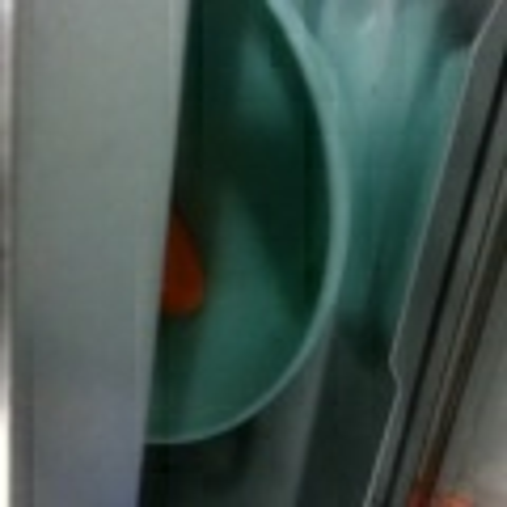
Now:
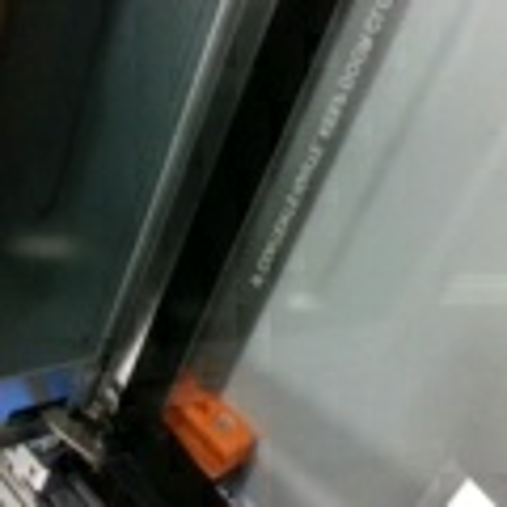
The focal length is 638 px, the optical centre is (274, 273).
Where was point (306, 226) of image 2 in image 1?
out of view
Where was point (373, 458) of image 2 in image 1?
out of view
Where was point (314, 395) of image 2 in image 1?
out of view
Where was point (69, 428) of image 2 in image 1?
out of view
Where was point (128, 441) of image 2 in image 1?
out of view
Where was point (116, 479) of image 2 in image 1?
out of view
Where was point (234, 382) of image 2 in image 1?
out of view
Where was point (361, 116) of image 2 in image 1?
out of view
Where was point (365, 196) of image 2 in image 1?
out of view
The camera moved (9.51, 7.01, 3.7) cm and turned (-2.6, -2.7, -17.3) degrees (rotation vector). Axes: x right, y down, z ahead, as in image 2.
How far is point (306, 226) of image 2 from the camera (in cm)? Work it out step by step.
In image 1: out of view, so can't triangulate
Depth ~ 19.5 cm
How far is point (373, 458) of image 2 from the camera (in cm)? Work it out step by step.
In image 1: out of view, so can't triangulate
Depth ~ 18.8 cm
